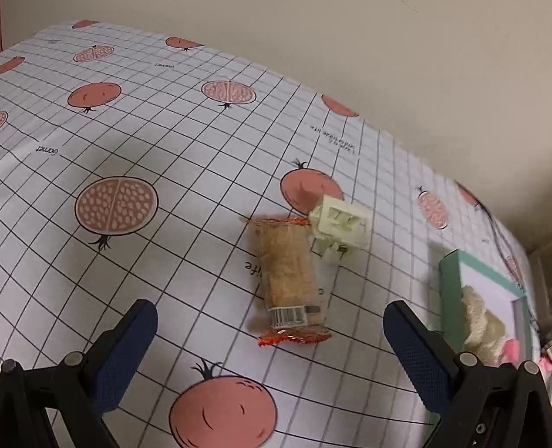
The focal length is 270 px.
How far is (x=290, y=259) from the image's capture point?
0.612 feet

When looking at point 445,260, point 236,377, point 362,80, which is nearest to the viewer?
point 236,377

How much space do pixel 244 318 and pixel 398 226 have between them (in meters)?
0.20

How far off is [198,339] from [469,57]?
519mm

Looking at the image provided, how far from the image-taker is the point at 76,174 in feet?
0.62

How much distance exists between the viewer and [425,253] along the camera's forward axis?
278 millimetres

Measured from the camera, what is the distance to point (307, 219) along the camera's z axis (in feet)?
0.74

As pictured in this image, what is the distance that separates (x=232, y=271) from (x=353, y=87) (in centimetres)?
36.6

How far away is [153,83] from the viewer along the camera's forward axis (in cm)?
28.4

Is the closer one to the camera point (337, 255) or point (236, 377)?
point (236, 377)

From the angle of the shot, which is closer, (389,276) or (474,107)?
(389,276)

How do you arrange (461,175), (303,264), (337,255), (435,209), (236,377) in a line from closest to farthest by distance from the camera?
(236,377)
(303,264)
(337,255)
(435,209)
(461,175)

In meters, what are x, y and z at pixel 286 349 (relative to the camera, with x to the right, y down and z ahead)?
(0.008, 0.089, 0.176)

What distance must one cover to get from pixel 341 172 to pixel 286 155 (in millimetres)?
67

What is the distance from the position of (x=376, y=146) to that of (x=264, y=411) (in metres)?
0.36

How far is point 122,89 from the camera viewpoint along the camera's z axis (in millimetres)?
263

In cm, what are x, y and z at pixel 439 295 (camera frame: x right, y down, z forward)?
(18.3, 8.0, 25.2)

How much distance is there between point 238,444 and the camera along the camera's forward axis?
12.8 cm

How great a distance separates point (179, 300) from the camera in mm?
170

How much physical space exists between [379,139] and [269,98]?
0.18 metres

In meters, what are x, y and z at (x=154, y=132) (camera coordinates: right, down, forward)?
(-0.123, -0.094, 0.241)

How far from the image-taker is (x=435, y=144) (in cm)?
41.1
